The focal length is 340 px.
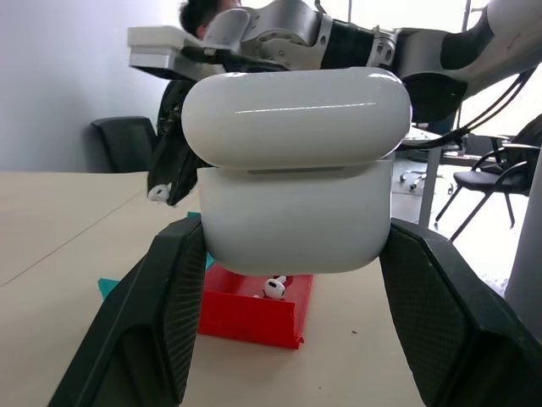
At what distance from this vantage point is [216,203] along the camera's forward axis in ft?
0.286

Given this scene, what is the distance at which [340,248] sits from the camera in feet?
0.280

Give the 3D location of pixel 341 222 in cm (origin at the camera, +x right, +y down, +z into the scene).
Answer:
(1.8, 0.5, 8.4)

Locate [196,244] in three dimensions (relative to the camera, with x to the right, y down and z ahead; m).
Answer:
(-0.019, 0.010, 0.085)

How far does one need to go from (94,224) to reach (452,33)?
516 mm

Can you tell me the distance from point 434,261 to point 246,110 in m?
0.052

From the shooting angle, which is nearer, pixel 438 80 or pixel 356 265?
pixel 356 265

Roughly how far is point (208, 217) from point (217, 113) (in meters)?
0.028

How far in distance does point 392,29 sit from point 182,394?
0.323 m

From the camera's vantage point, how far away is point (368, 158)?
78 mm

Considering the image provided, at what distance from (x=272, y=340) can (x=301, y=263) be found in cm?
18.7

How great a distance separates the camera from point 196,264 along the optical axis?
8.5 cm

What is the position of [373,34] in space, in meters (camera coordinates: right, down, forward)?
(0.090, -0.148, 0.286)

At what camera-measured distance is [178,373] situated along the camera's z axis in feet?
0.222

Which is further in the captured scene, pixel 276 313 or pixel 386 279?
pixel 276 313

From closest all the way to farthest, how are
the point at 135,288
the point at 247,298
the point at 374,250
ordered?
the point at 135,288 → the point at 374,250 → the point at 247,298

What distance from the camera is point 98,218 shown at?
0.533 meters

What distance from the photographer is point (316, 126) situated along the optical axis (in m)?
0.073

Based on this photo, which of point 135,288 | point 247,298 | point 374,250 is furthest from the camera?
point 247,298

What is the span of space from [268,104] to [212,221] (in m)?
0.034

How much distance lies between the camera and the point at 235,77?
0.079m

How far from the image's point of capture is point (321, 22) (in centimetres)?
27.5

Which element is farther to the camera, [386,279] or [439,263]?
[386,279]
